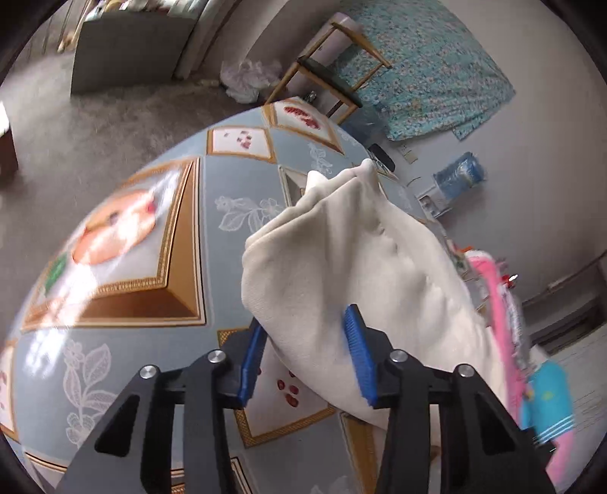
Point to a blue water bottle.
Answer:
(461,173)

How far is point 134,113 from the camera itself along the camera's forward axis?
2.054 ft

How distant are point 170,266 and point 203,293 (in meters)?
0.024

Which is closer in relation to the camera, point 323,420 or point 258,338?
point 258,338

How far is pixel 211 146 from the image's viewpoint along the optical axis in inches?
7.26

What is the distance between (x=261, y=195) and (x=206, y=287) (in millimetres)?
91

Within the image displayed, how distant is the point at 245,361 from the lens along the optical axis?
78mm

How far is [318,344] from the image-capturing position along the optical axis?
0.110 metres

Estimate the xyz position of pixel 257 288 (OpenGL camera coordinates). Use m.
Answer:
(-0.021, -0.015, -0.106)

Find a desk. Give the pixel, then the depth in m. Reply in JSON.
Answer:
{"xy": [213, 179], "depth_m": 0.162}

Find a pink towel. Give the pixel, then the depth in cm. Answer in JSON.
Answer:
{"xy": [493, 281], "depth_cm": 57.5}

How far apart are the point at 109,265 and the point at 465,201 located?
7.140ft

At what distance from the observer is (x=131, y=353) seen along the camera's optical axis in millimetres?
82

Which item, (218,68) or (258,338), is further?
(218,68)

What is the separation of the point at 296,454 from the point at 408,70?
6.220ft

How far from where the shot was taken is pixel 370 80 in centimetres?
127.8

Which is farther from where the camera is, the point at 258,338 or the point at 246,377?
the point at 258,338

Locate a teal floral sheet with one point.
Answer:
[429,65]

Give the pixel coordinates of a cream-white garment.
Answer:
[353,266]

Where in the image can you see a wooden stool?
(334, 72)

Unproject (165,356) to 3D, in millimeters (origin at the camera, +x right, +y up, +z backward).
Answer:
(-68, -49, -92)

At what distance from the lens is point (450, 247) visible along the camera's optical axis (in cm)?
46.7

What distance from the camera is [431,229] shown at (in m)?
0.426
